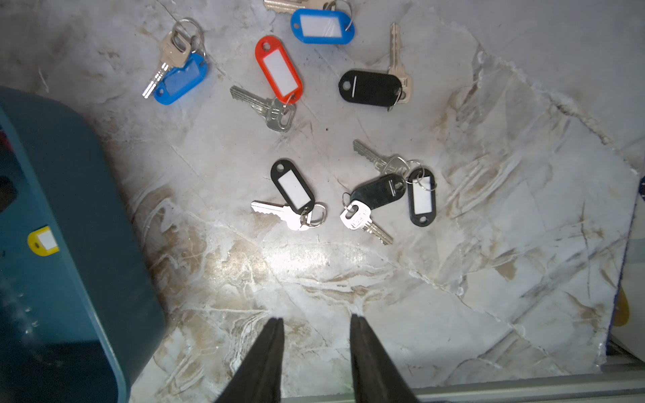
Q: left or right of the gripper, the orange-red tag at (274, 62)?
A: left
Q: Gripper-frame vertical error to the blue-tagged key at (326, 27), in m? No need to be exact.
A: up by 0.12 m
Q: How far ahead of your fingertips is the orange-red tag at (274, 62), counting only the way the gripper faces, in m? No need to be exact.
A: 0.13 m
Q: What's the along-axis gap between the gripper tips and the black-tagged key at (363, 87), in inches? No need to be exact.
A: 5 in
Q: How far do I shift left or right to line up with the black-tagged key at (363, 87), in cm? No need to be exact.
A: right by 3 cm
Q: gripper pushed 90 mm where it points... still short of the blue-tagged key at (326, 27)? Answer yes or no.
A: yes
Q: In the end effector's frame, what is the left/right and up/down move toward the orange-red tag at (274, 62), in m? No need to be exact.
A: left by 0.03 m / up by 0.10 m
